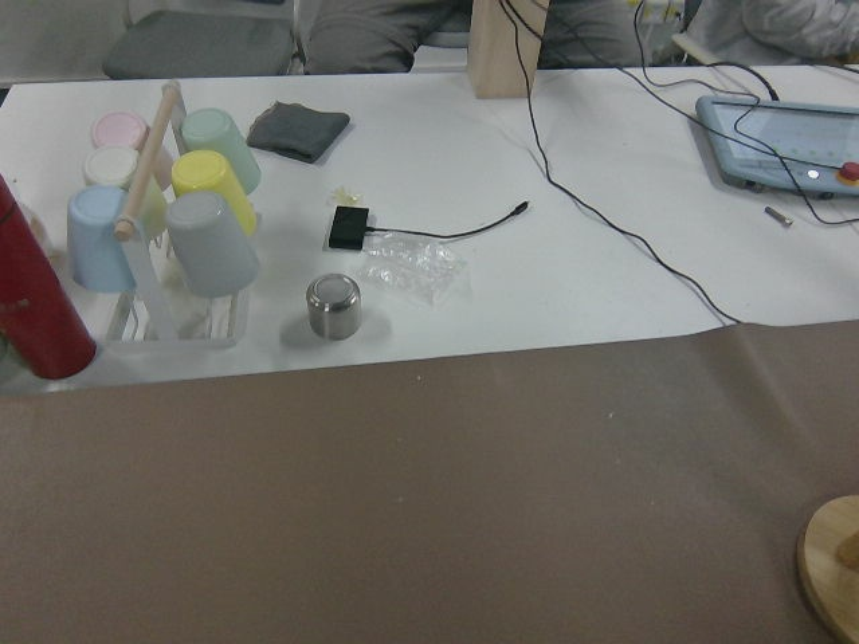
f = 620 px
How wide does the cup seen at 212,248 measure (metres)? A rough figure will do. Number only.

0.06

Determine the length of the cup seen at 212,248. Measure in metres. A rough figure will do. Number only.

0.10

